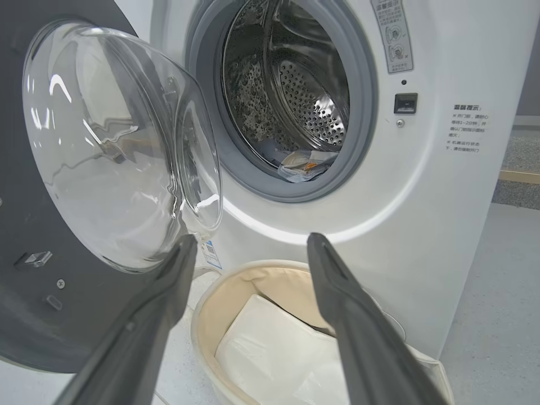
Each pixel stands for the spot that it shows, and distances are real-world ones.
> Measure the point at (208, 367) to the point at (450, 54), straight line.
It's about 46 cm.
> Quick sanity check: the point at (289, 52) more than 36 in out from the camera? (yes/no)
no
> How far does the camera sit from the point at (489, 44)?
About 24 cm from the camera.
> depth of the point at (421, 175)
Close to 33 cm.
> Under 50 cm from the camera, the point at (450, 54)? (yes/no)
yes
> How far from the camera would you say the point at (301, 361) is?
49 cm, roughly.
